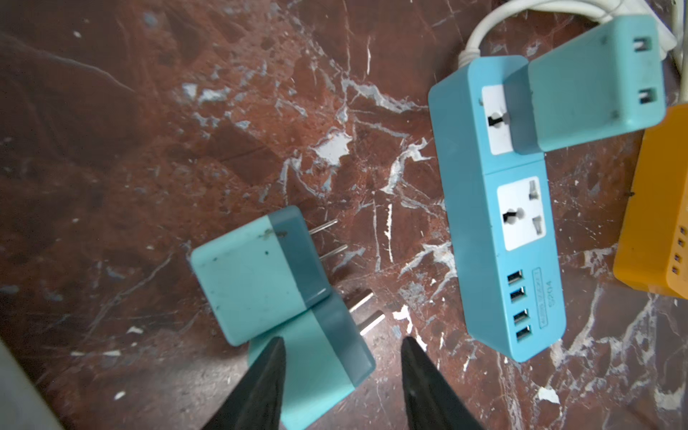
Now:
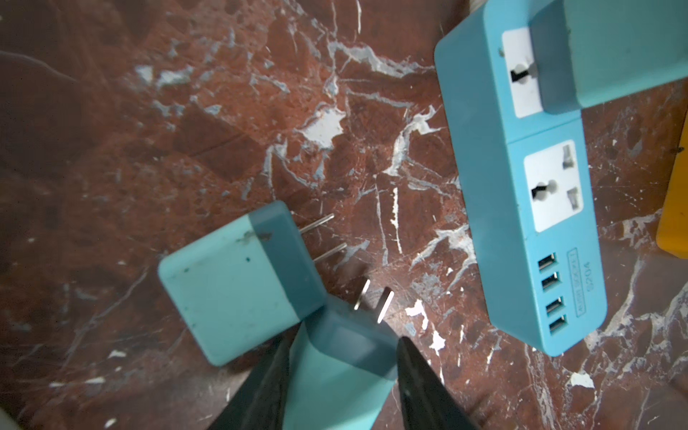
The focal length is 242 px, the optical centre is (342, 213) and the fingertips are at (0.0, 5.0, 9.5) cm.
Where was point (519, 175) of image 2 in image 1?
[493, 201]
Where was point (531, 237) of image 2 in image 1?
[502, 254]
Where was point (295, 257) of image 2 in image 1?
[305, 254]
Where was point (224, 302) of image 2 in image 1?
[244, 287]
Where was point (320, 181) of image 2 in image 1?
[326, 192]
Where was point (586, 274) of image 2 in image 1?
[548, 291]
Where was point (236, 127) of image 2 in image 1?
[260, 140]
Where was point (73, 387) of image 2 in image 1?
[91, 358]
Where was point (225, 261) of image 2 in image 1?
[247, 253]
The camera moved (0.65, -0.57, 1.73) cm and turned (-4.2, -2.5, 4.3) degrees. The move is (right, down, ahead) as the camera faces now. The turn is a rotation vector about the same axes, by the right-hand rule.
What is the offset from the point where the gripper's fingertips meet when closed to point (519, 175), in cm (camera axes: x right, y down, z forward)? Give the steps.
In image 1: (493, 201)
Lens distortion: small
With the camera's turn undone = (493, 201) rotated by (4.2, 2.5, -4.3) degrees = (507, 170)
Parallax in x = 507 - 519 = -12 px
Pixels from centre = 507 - 342 = 165 px
Depth = (focal length × move right - pixels from centre × move ahead) / parallax = (242 × 0.65 - 165 × 1.73) / (-12) = (157.3 - 285.45) / (-12) = -128.15 / (-12) = 10.7 cm
Right of the camera = (x - centre x) × depth / focal length = (519 - 342) × 10.7 / 242 = 7.8 cm
Down from the camera = (y - centre y) × depth / focal length = (175 - 213) × 10.7 / 242 = -1.7 cm
From the fingertips = (right, down, depth) - fingertips = (7.8, -1.7, 10.7) - (0.0, 5.0, 9.5) = (7.8, -6.7, 1.2) cm
Between the fingers? no
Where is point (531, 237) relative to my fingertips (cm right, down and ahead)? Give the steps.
In image 1: (502, 254)
Lens distortion: small
With the camera's turn undone = (502, 254) rotated by (4.2, 2.5, -4.3) degrees = (518, 224)
Parallax in x = 518 - 531 = -13 px
Pixels from centre = 518 - 342 = 176 px
Depth = (focal length × move right - pixels from centre × move ahead) / parallax = (242 × 0.65 - 176 × 1.73) / (-13) = (157.3 - 304.48) / (-13) = -147.18 / (-13) = 11.3 cm
Right of the camera = (x - centre x) × depth / focal length = (531 - 342) × 11.3 / 242 = 8.8 cm
Down from the camera = (y - centre y) × depth / focal length = (237 - 213) × 11.3 / 242 = 1.1 cm
From the fingertips = (right, down, depth) - fingertips = (8.8, 1.1, 11.3) - (0.0, 5.0, 9.5) = (8.8, -3.9, 1.8) cm
Between the fingers? no
